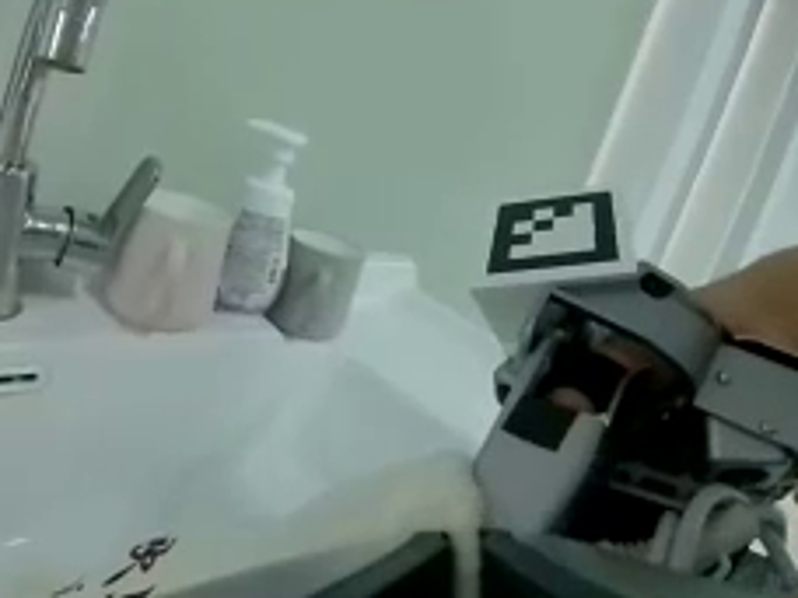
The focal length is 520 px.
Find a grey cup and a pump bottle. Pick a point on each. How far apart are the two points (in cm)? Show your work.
Grey cup: at (320, 285), depth ≈ 48.3 cm
Pump bottle: at (260, 229), depth ≈ 43.1 cm
Offset in the image plane ≈ 6.2 cm
Depth offset = 48.3 - 43.1 = 5.2 cm
Total distance = sqrt(offset in the image plane^2 + depth offset^2) = sqrt(6.2^2 + 5.2^2) = 8.1 cm
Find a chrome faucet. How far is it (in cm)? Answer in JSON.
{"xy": [29, 110], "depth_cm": 26.8}
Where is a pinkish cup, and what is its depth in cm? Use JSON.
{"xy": [166, 264], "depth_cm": 35.5}
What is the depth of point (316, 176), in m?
0.735
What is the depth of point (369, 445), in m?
0.470
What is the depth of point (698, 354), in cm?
16.5
